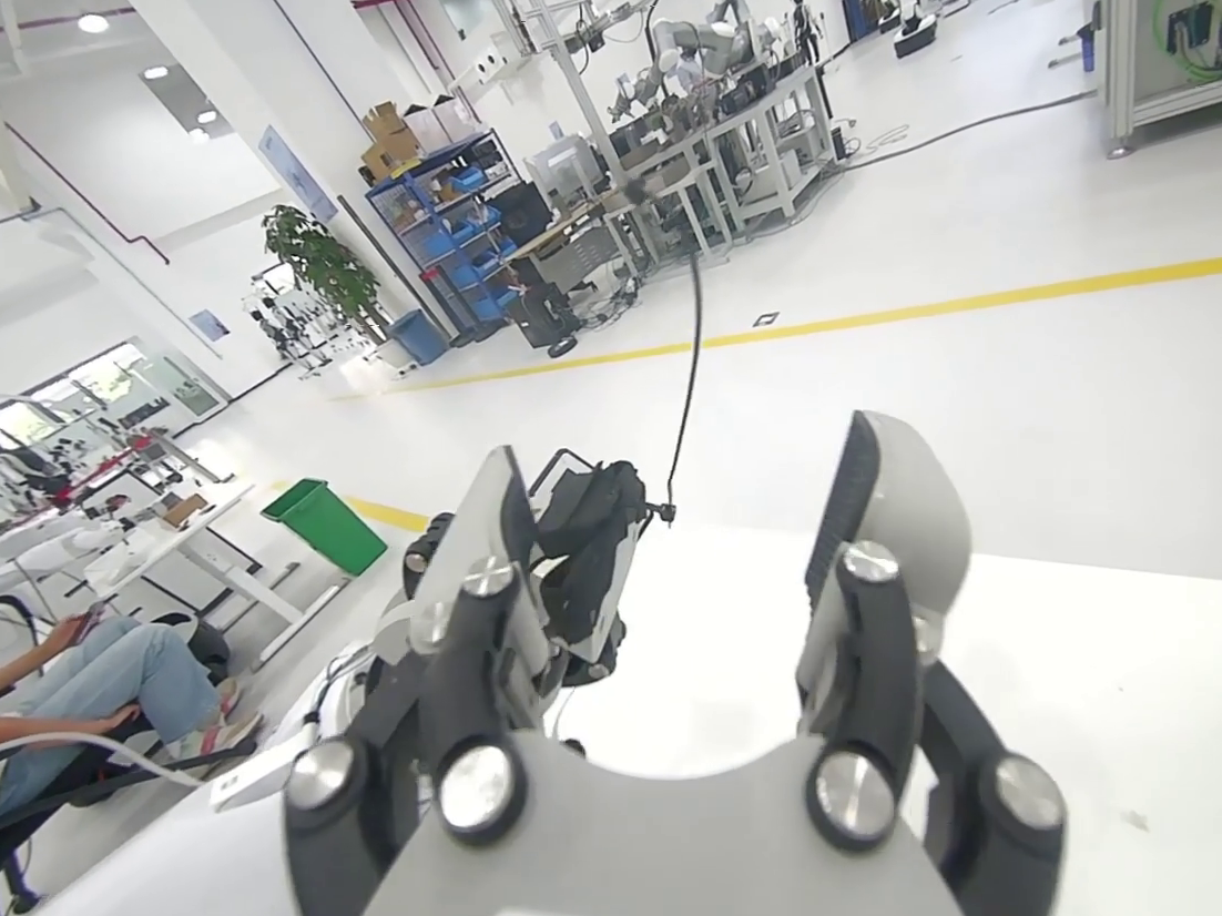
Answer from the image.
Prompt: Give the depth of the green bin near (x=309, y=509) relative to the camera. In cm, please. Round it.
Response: 233 cm

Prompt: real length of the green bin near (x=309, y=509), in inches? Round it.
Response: 21 in

